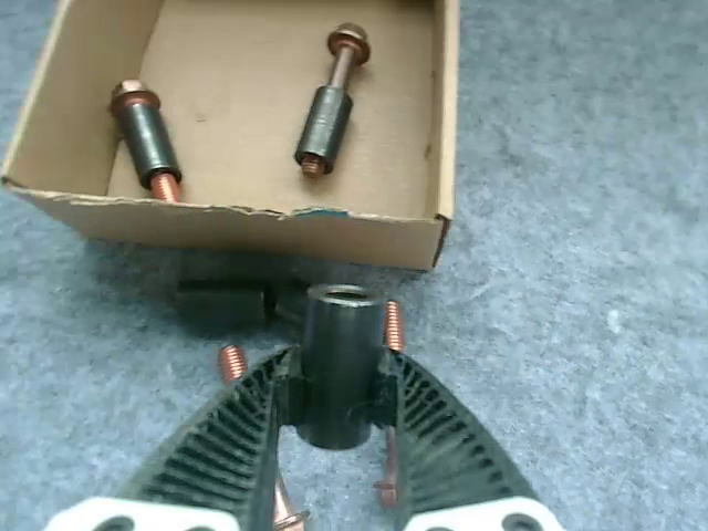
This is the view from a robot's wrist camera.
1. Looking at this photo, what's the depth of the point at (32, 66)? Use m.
Roughly 0.246m
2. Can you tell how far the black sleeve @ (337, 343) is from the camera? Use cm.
Roughly 10.7cm
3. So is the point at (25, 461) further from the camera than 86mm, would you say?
Yes
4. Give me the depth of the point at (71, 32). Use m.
Roughly 0.191m
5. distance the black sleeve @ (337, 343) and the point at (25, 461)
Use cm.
Roughly 15.6cm
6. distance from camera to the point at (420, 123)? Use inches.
Roughly 9.0in
